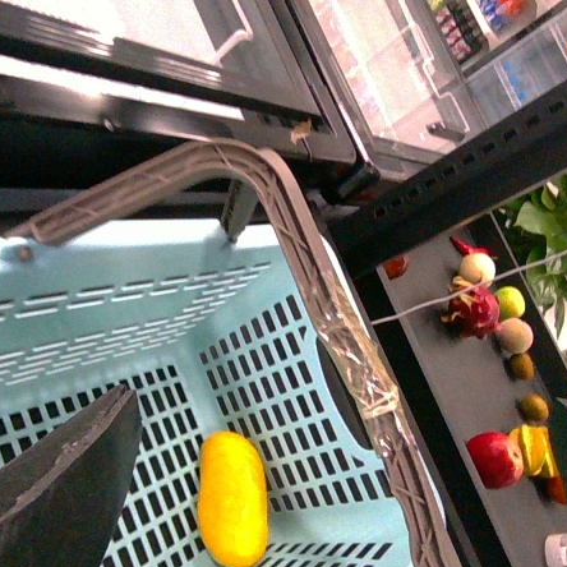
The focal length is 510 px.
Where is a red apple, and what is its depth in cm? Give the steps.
Position in the image: (496, 453)
Endpoints: (485, 432), (510, 484)
Span in the image = sqrt((510 - 485)^2 + (484 - 432)^2) = 58 px
Actual span ≈ 9.2 cm
Distance from the camera = focal length * actual span / span in the image = 510 * 9.2 / 58 = 80.9 cm
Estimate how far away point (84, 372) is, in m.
0.433
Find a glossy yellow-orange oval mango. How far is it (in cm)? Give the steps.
Position in the image: (233, 507)
Endpoints: (199, 501), (266, 501)
Span in the image = 266 - 199 = 67 px
Actual span ≈ 5.8 cm
Distance from the camera = focal length * actual span / span in the image = 510 * 5.8 / 67 = 44.1 cm
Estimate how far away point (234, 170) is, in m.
0.212
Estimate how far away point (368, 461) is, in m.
0.434
